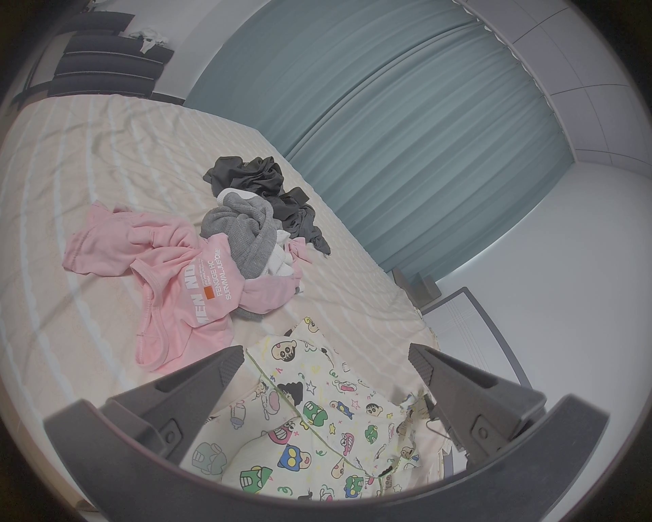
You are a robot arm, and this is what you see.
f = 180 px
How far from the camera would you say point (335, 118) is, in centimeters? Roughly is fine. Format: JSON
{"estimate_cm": 113}
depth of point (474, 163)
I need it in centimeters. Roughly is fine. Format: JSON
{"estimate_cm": 101}
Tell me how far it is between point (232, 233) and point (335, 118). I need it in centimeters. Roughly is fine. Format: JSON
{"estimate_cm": 138}
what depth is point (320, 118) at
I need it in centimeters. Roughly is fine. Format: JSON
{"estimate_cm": 116}
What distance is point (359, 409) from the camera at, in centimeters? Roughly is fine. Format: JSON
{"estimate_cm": 32}
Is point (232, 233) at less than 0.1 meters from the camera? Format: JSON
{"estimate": false}
